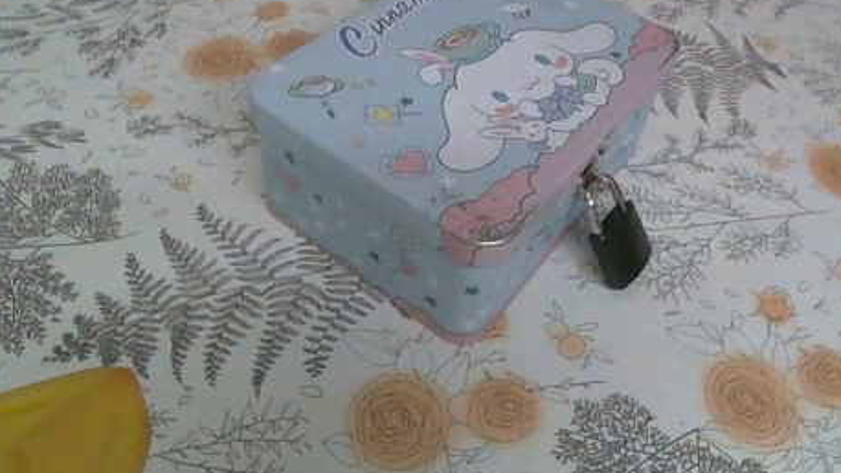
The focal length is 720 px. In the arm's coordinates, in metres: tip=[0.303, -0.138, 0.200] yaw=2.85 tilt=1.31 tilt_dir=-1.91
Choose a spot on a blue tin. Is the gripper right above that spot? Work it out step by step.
Blue tin: pixel (463, 127)
Where the gripper would land: below the image
Offset right in the image ≈ 0.003 m
Offset up in the image ≈ 0.173 m
Image right, in the arm's axes = (cos(yaw), sin(yaw)) = (cos(2.85), sin(2.85)) = (-0.958, 0.287)
Image up, in the arm's axes = (-sin(yaw), cos(yaw)) = (-0.287, -0.958)
Move = offset right × image right + offset up × image up = 0.003 × (-0.958, 0.287) + 0.173 × (-0.287, -0.958) = (-0.053, -0.165) m
Goal = tip + move = (0.303, -0.138) + (-0.053, -0.165) = (0.250, -0.303) m
Length of the move = √((-0.053)² + (-0.165)²) = 0.173 m
Lined up (within 0.02 m)? 0.173 ≥ 0.02, so no
